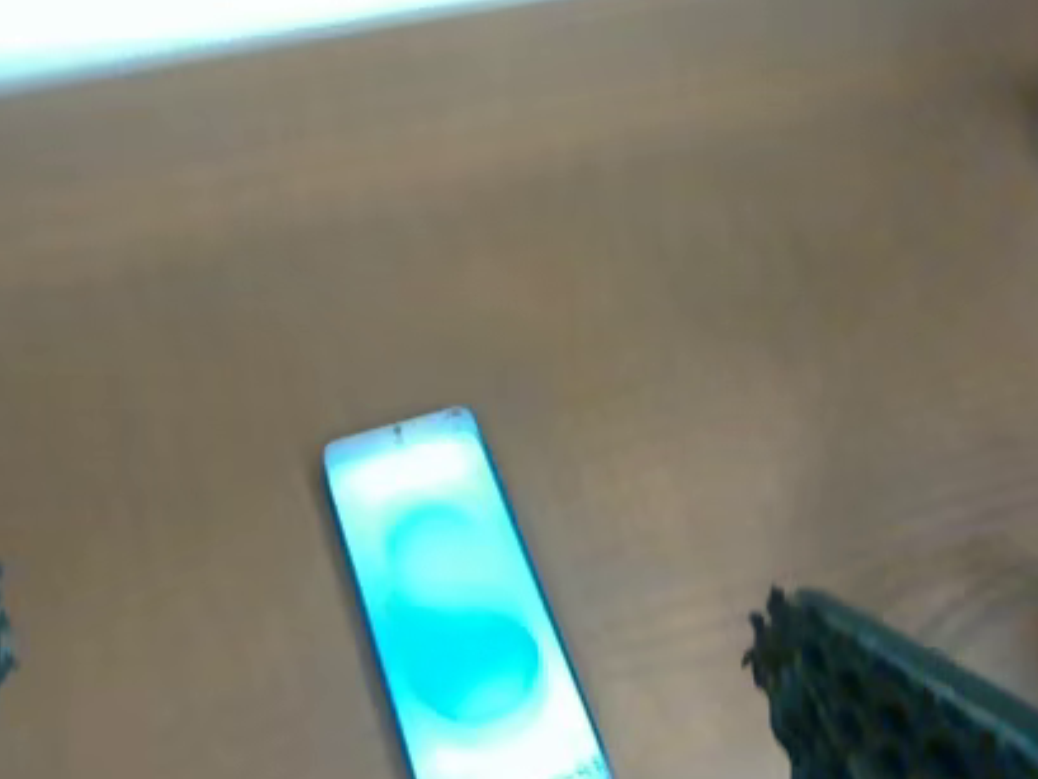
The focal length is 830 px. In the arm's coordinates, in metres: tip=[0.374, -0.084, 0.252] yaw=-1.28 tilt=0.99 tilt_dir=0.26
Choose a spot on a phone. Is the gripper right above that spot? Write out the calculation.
Phone: at (493, 721)
Spot straight below the gripper: (362, 763)
Error right in the image ~ 0.052 m
Error up in the image ~ 0.016 m
Image right, in the arm's axes = (cos(yaw), sin(yaw)) = (cos(-1.28), sin(-1.28)) = (0.287, -0.958)
Image up, in the arm's axes = (-sin(yaw), cos(yaw)) = (0.958, 0.287)
Move = error right * image right + error up * image up = 0.052 * (0.287, -0.958) + 0.016 * (0.958, 0.287) = (0.030, -0.045) m
New position = tip + move = (0.374, -0.084) + (0.030, -0.045) = (0.404, -0.129) m
Length of the move = sqrt(0.030**2 + (-0.045)**2) = 0.054 m
Lined up (within 0.02 m)? 0.054 >= 0.02, so no
